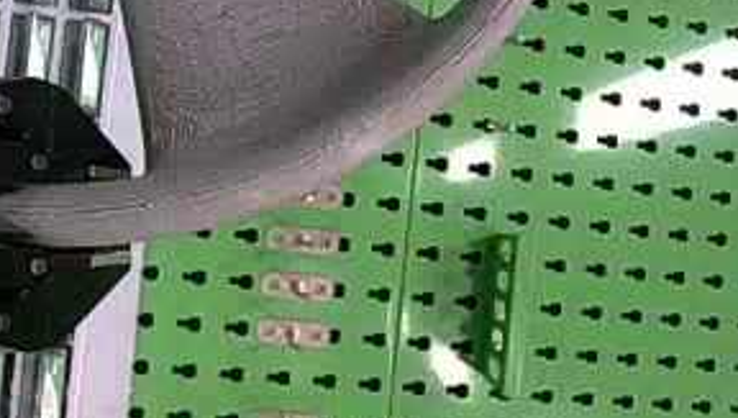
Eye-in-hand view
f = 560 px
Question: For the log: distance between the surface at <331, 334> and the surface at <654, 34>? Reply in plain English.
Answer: 51 cm

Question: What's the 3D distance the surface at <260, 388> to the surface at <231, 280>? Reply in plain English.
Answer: 12 cm or so.

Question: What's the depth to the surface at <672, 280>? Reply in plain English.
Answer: About 67 cm.

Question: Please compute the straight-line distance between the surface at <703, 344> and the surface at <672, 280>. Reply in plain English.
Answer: About 8 cm.

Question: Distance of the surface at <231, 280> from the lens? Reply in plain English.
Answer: It's roughly 60 cm from the lens.

